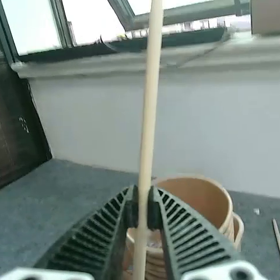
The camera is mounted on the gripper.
### Tell me whether the spot at pixel x=176, y=148 is closer to the camera than the spot at pixel x=207, y=80. (yes/no)
no

### Tell me whether the spot at pixel x=103, y=53 is closer to the camera than the spot at pixel x=207, y=58. (yes/no)
no

### Tell me whether the spot at pixel x=136, y=38 is closer to the camera than the spot at pixel x=185, y=153. (yes/no)
yes

### Estimate how far from the lens the spot at pixel x=192, y=109 is. No need to be exact.
approximately 453 mm

### What is the true 3D distance from the spot at pixel x=185, y=153 to the spot at pixel x=207, y=80? No need to be exact.
approximately 153 mm

### Tell me how far it is between the spot at pixel x=103, y=53 and the spot at pixel x=207, y=58. No need to be exact.
approximately 195 mm

